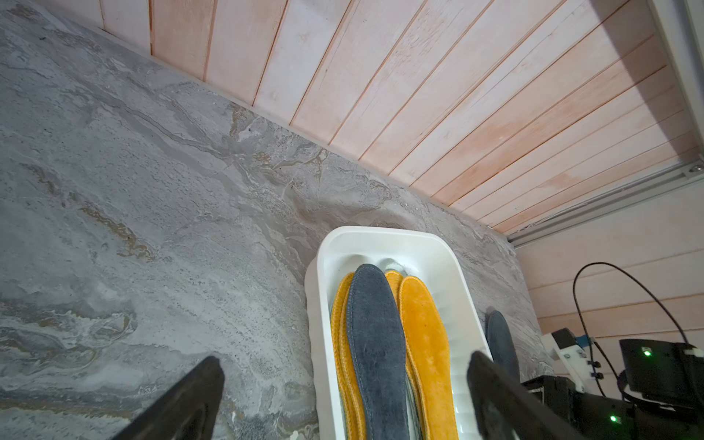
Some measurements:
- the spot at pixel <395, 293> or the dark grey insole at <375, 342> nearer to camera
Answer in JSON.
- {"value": "dark grey insole at <375, 342>"}
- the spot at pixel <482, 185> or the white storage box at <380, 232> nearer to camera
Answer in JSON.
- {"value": "white storage box at <380, 232>"}
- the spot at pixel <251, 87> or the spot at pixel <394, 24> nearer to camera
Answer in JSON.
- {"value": "spot at pixel <394, 24>"}
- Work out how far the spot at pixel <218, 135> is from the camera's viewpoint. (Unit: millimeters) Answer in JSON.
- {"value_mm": 319}
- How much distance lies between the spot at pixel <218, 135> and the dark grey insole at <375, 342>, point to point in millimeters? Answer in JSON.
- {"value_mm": 306}
